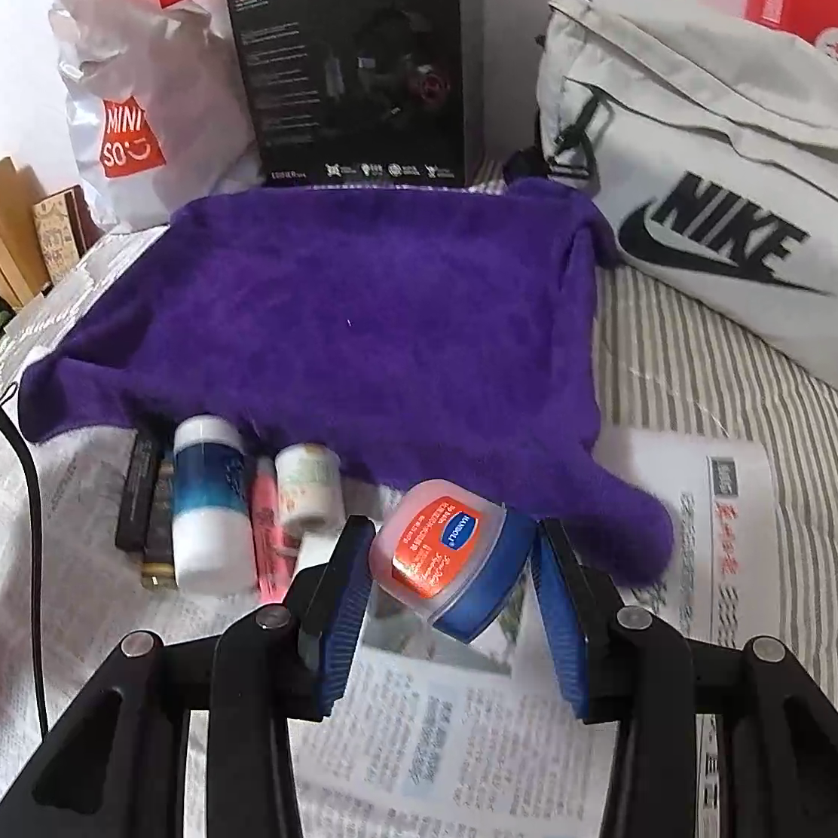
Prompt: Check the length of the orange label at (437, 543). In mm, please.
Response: 24 mm

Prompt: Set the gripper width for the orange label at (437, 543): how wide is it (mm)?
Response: 16 mm

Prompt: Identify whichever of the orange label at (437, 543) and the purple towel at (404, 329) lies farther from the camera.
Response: the purple towel

